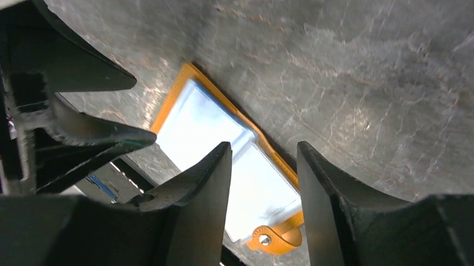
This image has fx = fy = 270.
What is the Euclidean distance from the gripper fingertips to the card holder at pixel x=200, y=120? Close to 0.097 m.
